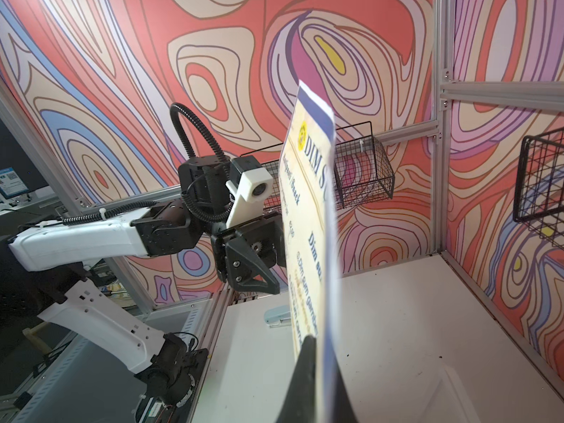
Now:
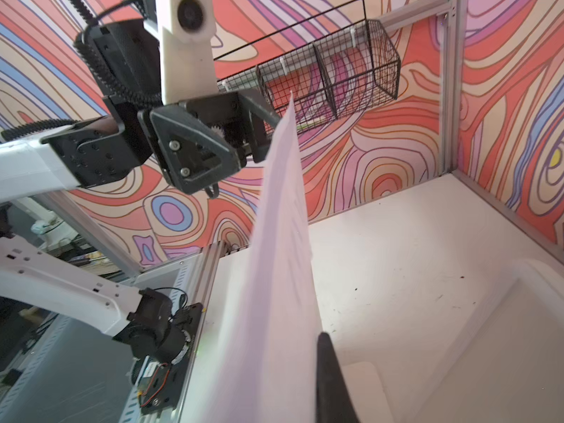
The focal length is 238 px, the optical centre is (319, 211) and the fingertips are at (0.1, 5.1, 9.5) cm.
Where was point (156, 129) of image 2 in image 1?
[227, 253]
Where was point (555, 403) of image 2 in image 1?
out of view
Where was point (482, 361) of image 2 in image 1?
out of view
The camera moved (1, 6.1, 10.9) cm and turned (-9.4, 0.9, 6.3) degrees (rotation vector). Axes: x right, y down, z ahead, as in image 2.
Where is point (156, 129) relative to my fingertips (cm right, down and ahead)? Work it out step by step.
Match in image 1: (227, 253)
Lens distortion: small, but non-square pixels can throw off triangulation
Estimated depth ~ 18.8 cm
Right of the camera ~ -12.9 cm
Down from the camera ~ -6.0 cm
From the fingertips = (right, down, depth) - fingertips = (-12.9, -6.0, 18.8) - (0.1, 5.1, 9.5) = (-13.0, -11.1, 9.3) cm
Between the fingers? no
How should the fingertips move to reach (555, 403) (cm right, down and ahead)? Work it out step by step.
Match in image 1: out of view, so can't triangulate
Estimated depth ~ 11.9 cm
Right of the camera ~ 11.8 cm
Down from the camera ~ 9.0 cm
From the fingertips = (right, down, depth) - fingertips = (11.8, 9.0, 11.9) - (0.1, 5.1, 9.5) = (11.7, 3.9, 2.4) cm
Between the fingers? no
